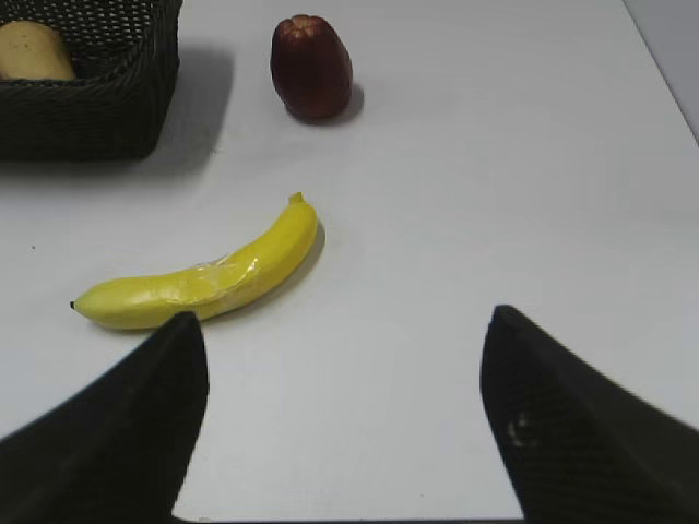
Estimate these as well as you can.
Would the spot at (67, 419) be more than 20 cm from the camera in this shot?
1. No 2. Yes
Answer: 1
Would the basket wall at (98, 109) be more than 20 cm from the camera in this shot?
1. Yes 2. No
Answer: 1
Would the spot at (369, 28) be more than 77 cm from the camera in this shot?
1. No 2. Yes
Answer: 1
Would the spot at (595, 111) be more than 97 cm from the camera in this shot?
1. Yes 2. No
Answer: 2
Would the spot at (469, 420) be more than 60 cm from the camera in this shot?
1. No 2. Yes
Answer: 1
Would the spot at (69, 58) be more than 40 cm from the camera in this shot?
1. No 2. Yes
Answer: 2
